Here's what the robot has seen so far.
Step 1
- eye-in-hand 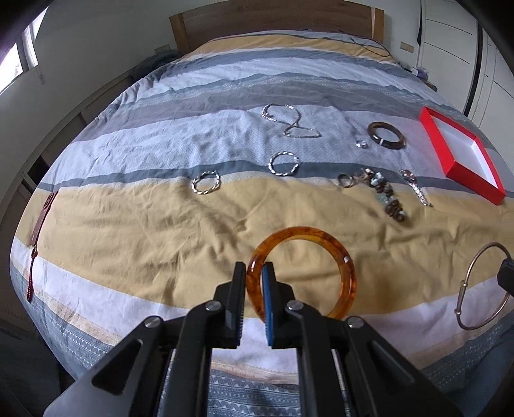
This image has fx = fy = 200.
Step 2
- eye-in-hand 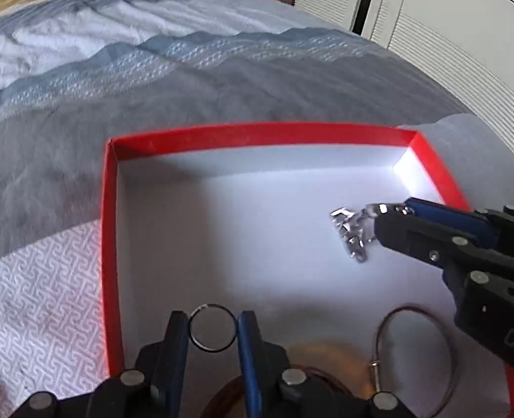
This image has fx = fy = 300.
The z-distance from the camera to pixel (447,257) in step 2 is 3.9 inches.
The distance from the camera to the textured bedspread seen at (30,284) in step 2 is 4.7 inches.
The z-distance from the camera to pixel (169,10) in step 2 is 18.1 inches.
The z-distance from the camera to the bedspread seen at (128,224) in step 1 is 8.8 inches.
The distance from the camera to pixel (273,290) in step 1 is 3.5 inches.
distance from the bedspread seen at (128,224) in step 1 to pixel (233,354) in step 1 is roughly 8.0 inches
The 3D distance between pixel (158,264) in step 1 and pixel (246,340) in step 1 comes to 4.8 inches.
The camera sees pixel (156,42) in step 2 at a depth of 12.3 inches.
